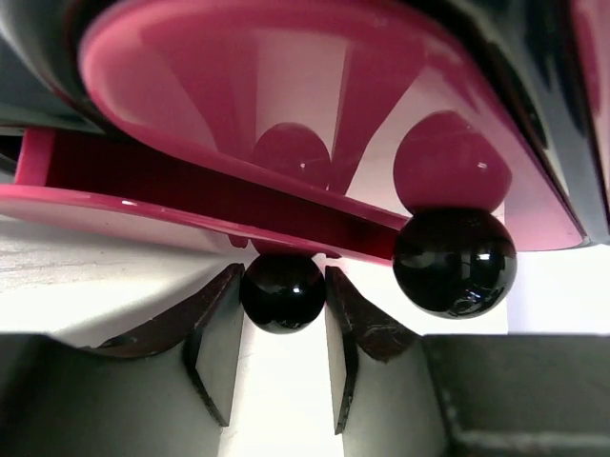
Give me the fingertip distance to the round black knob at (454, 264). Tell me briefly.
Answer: roughly 75 millimetres
